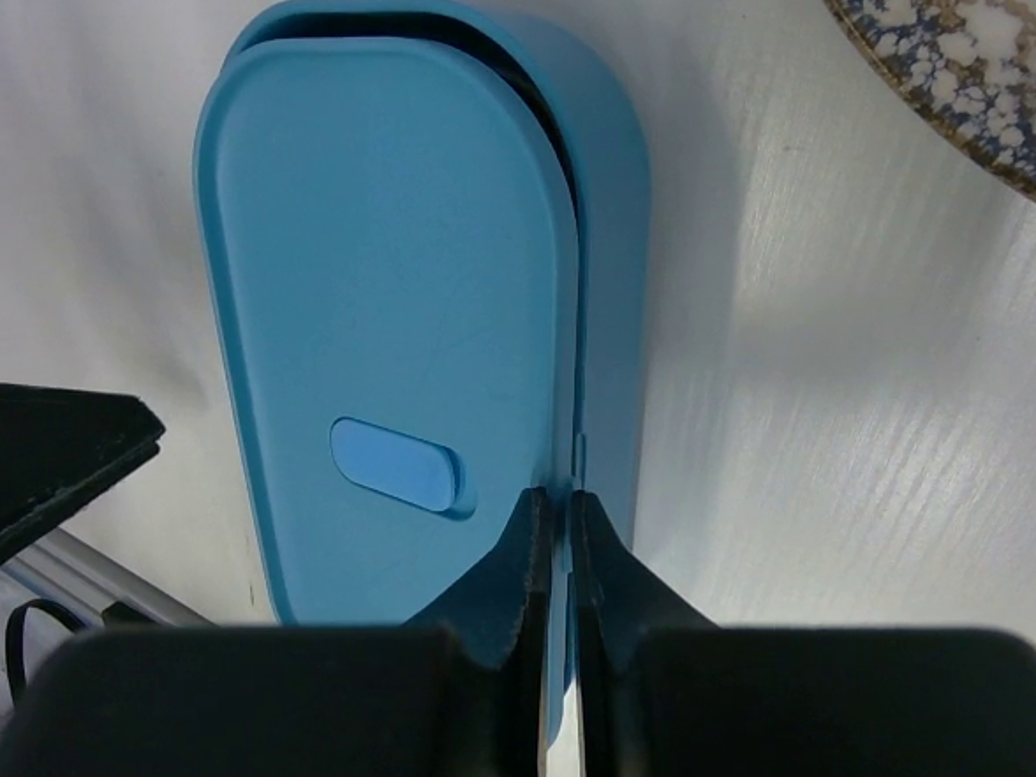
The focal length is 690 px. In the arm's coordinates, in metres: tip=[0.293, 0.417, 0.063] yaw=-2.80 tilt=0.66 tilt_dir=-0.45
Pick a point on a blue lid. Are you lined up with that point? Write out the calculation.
Blue lid: at (390, 217)
Where the gripper would land, going straight down: (615, 457)
Offset right in the image ≈ -0.038 m
Offset up in the image ≈ 0.059 m
Image right, in the arm's axes = (cos(yaw), sin(yaw)) = (cos(-2.80), sin(-2.80)) = (-0.942, -0.335)
Image up, in the arm's axes = (-sin(yaw), cos(yaw)) = (0.335, -0.942)
Move = offset right × image right + offset up × image up = -0.038 × (-0.942, -0.335) + 0.059 × (0.335, -0.942) = (0.056, -0.043) m
Target = tip + move = (0.293, 0.417) + (0.056, -0.043) = (0.349, 0.374) m
Length of the move = √(0.056² + (-0.043)²) = 0.071 m
Lined up (within 0.02 m)? 0.071 ≥ 0.02, so no
